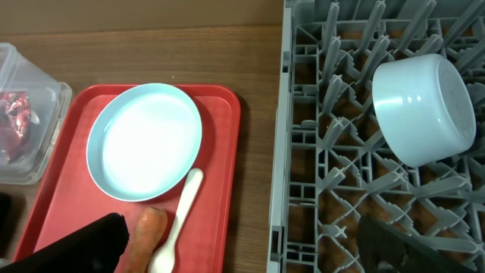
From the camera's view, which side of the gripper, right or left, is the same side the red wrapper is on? left
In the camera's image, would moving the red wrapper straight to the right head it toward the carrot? yes
